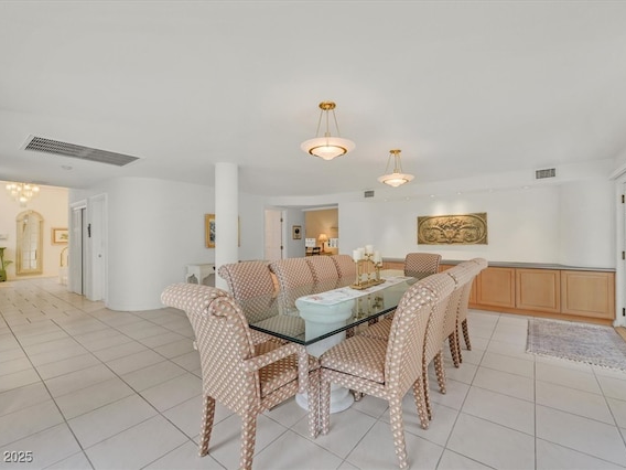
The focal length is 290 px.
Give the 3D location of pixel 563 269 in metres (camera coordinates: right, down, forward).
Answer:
(3.67, 0.51, 4.16)

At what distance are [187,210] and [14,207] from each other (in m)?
7.10

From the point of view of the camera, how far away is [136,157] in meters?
3.91

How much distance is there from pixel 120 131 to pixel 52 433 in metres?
2.53

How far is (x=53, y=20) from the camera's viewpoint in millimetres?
1515

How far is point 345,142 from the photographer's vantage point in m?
2.23

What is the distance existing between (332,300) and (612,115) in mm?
3003

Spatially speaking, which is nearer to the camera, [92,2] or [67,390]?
[92,2]

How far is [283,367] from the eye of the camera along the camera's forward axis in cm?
172

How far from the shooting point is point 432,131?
9.71ft

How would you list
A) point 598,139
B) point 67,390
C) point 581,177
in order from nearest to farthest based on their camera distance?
point 67,390 < point 598,139 < point 581,177

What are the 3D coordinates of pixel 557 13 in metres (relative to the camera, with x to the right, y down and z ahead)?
(1.20, -1.09, 1.40)

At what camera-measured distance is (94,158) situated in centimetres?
388

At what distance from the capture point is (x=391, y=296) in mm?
2628

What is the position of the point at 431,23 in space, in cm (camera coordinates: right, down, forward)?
(61, -108, 148)

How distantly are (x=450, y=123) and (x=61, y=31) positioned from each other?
2.86 metres

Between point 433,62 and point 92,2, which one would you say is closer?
point 92,2

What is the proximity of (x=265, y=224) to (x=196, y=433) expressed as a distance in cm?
558

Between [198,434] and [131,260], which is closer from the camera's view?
[198,434]

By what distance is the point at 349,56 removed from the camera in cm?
175

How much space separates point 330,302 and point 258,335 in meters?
0.67

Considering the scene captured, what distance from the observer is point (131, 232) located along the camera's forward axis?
5.16 metres

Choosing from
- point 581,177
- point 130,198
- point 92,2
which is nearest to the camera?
point 92,2
